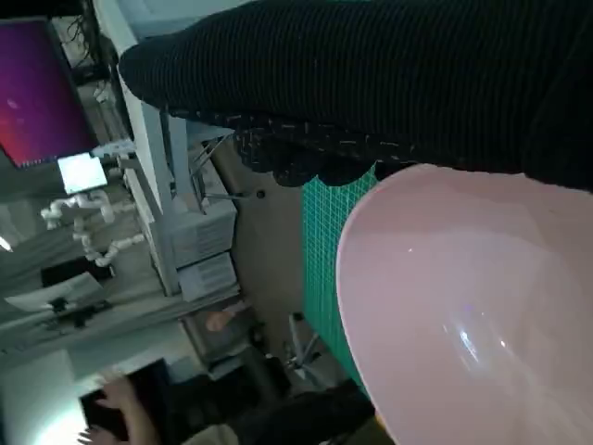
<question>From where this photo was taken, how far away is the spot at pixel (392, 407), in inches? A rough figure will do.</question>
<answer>8</answer>
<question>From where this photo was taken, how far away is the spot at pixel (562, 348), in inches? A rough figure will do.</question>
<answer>7</answer>
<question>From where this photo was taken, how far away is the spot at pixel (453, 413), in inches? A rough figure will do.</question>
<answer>8</answer>
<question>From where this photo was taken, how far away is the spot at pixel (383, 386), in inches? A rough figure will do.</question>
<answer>9</answer>
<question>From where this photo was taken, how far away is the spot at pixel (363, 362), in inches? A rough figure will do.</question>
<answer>9</answer>
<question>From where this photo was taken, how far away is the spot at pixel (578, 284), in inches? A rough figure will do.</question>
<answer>7</answer>
